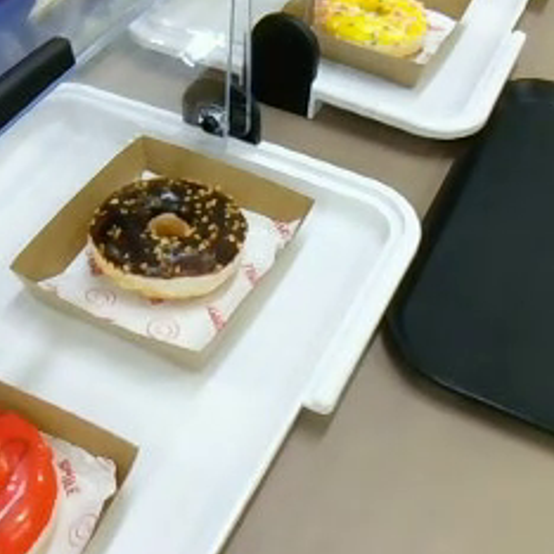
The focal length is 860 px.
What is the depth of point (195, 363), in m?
0.472
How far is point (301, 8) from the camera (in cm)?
66.3
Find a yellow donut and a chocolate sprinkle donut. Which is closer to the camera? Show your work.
Yellow donut: at (363, 13), depth ~ 68.3 cm
Chocolate sprinkle donut: at (162, 228), depth ~ 52.0 cm
Depths: 52.0 < 68.3
Answer: chocolate sprinkle donut
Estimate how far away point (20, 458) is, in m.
0.401
